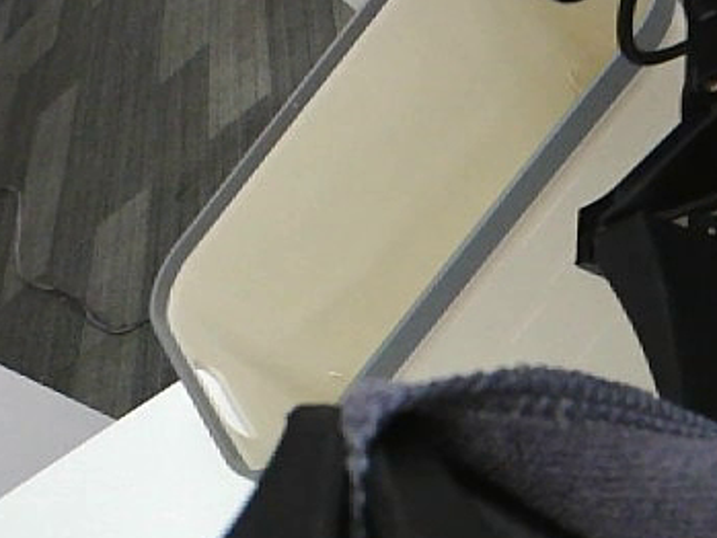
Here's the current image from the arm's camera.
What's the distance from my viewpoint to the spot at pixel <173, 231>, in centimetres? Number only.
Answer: 288.0
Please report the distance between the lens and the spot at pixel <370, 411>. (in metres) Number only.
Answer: 0.113
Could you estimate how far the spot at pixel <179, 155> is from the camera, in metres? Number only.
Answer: 3.096
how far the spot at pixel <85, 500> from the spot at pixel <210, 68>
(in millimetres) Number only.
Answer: 2369
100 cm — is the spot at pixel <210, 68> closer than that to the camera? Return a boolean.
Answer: False
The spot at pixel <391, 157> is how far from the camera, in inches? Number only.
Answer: 30.1
